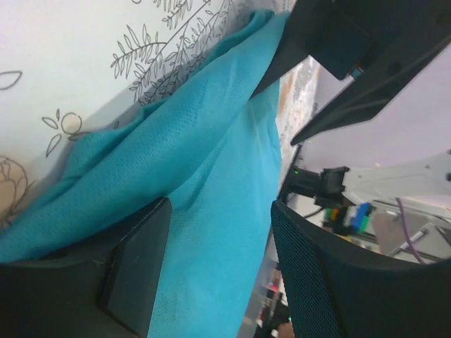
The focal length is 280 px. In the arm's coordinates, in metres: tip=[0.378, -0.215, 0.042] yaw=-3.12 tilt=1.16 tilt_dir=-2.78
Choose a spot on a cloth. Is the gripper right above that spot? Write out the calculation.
Cloth: pixel (199, 148)
Spot straight below the gripper: (179, 193)
Offset right in the image: about 0.006 m
Offset up in the image: about 0.028 m
Image right, in the arm's axes = (cos(yaw), sin(yaw)) = (cos(-3.12), sin(-3.12)) = (-1.000, -0.022)
Image up, in the arm's axes = (-sin(yaw), cos(yaw)) = (0.022, -1.000)
Move = offset right * image right + offset up * image up = 0.006 * (-1.000, -0.022) + 0.028 * (0.022, -1.000) = (-0.005, -0.028) m
Goal = tip + move = (0.378, -0.215) + (-0.005, -0.028) = (0.373, -0.243) m
Length of the move = sqrt((-0.005)^2 + (-0.028)^2) = 0.028 m
Lined up (within 0.02 m)? 0.028 >= 0.02, so no
